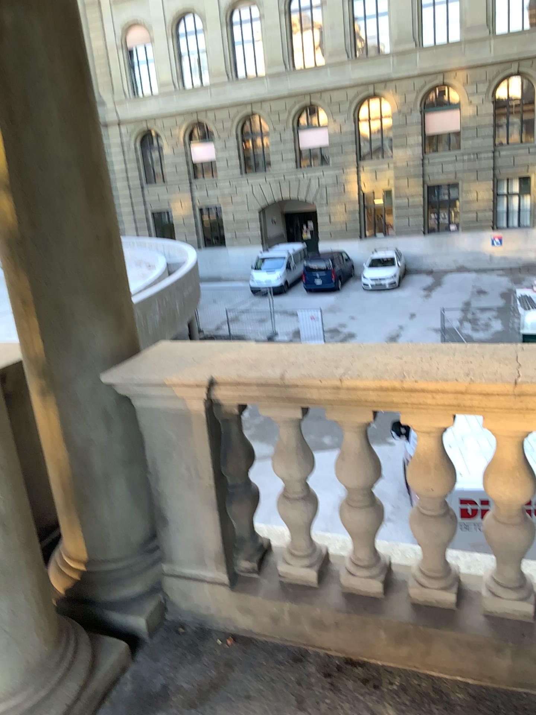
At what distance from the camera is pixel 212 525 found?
207 cm

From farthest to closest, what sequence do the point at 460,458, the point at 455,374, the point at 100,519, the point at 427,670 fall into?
the point at 100,519 > the point at 427,670 > the point at 460,458 > the point at 455,374

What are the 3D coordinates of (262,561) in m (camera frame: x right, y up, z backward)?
(-0.02, -0.77, -2.15)

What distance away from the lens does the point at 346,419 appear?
1803mm

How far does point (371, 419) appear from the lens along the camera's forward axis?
1833 mm

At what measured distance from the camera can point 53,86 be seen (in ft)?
5.98

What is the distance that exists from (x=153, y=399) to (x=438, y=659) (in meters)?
1.22

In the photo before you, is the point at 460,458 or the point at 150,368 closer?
the point at 460,458

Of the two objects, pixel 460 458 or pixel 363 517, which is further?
pixel 363 517

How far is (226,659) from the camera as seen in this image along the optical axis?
2023 mm

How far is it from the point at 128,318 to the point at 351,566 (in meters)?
1.16

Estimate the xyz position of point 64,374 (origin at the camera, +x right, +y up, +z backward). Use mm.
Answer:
(-697, -85, -2039)

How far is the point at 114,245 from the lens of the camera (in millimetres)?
2078

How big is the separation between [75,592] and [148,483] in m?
0.50

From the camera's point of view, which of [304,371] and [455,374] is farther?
[304,371]

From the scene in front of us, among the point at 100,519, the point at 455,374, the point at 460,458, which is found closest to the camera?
the point at 455,374

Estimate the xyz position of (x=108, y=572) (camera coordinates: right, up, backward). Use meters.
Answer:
(-0.59, -0.84, -2.23)

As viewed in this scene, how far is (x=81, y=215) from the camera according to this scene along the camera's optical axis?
1.94m

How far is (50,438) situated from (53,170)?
3.17ft

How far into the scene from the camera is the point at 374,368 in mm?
1710

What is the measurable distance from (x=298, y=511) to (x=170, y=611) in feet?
2.26

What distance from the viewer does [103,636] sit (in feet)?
6.75

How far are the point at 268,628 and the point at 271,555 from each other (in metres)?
0.24
